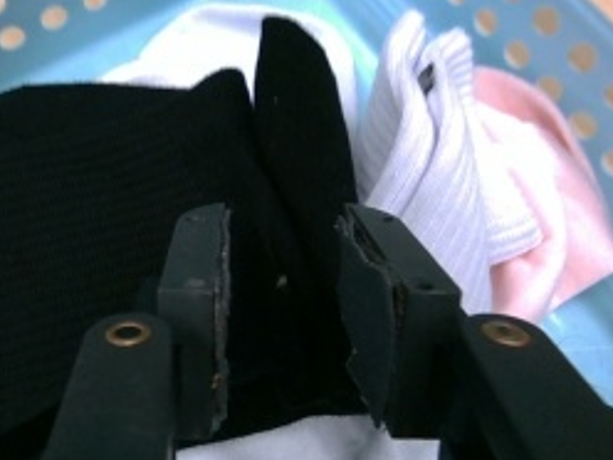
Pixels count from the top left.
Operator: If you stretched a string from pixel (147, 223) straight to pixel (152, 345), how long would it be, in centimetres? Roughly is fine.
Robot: approx. 6 cm
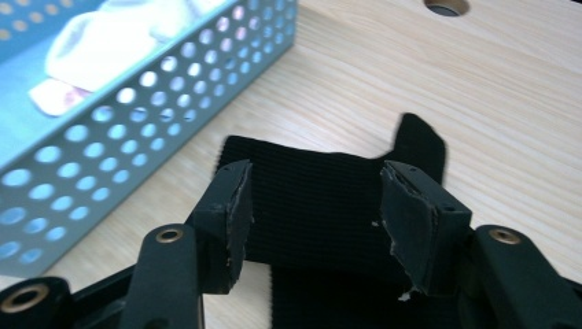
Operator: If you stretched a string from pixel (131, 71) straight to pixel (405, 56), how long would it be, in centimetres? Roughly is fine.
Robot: approx. 23 cm
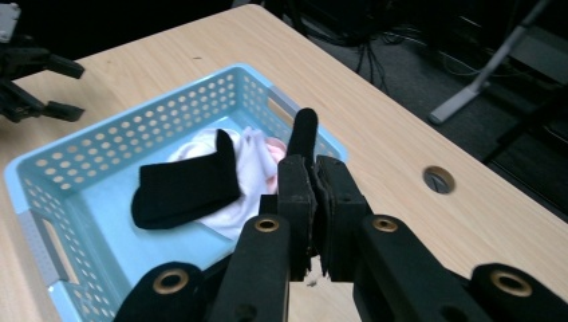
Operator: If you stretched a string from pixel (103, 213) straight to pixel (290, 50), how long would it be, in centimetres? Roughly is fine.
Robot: approx. 43 cm
